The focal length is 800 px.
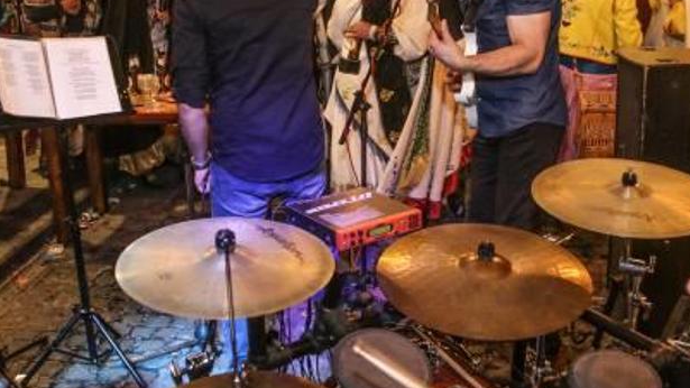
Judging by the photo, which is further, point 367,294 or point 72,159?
point 72,159

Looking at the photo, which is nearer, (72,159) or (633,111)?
(633,111)

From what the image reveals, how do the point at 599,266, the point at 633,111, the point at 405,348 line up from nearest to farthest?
the point at 405,348 → the point at 633,111 → the point at 599,266

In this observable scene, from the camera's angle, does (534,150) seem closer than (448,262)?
No

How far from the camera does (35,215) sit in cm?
575

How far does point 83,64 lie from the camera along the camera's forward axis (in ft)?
11.9

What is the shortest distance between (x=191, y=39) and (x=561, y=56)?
292 centimetres

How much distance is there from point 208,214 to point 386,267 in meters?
2.85

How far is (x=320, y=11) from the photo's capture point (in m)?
6.13

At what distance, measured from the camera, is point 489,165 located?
12.0 ft

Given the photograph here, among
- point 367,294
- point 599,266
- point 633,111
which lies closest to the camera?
point 367,294

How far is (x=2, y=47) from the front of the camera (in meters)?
3.50

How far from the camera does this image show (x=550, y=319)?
2.35m

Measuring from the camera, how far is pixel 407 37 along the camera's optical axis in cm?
501

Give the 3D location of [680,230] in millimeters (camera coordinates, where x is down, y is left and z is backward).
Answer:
(123, -1128, -2633)

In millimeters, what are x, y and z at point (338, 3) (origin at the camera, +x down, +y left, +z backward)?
(-1279, 45, -5328)

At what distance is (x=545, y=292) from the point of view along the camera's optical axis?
2.45m

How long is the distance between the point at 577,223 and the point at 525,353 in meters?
0.64

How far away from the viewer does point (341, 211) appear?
3184mm

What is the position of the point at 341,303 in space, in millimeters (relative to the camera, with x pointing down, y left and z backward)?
(416, 12, -3051)

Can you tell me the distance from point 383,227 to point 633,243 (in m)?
1.44

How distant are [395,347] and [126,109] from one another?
2.01m

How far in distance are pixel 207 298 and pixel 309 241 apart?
43 cm
